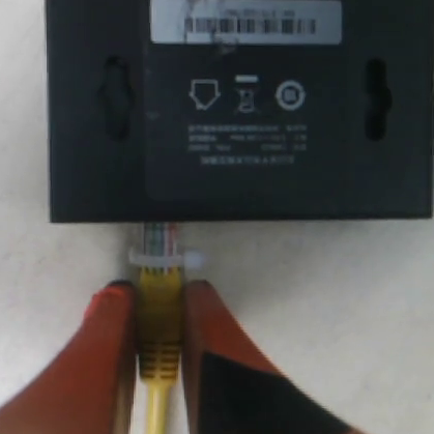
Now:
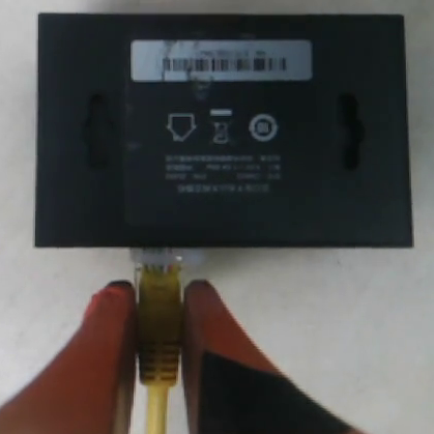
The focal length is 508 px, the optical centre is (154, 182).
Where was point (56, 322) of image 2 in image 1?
[17, 277]
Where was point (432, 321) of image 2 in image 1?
[430, 288]
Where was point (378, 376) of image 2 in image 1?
[369, 345]
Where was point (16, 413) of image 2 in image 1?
on the gripper
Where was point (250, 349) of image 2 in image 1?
on the gripper
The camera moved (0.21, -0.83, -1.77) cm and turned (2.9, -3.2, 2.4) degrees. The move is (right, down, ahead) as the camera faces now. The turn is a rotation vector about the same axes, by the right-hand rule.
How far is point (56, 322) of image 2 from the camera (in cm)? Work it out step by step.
Same point in image 1: (17, 277)
Lens distortion: small
With the camera's turn undone = (17, 277) rotated by (-2.9, 3.2, -2.4) degrees = (50, 308)
Shift in y = 308 - 322 = -14 px
Pixels from centre = 308 - 182 = 126 px
Depth = (focal length * move down - pixels from centre * move ahead) / shift = (508 * (-0.83) - 126 * (-1.77)) / (-14) = (-421.64 - (-223.02)) / (-14) = -198.62 / (-14) = 14.2 cm
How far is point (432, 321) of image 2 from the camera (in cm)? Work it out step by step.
Same point in image 1: (430, 288)
Lens distortion: small
With the camera's turn undone = (430, 288) rotated by (-2.9, 3.2, -2.4) degrees = (476, 306)
Shift in x = 476 - 432 = 44 px
Pixels from centre = 476 - 154 = 322 px
Depth = (focal length * move right - pixels from centre * move ahead) / shift = (508 * 0.21 - 322 * (-1.77)) / 44 = (106.68 - (-569.94)) / 44 = 676.62 / 44 = 15.4 cm
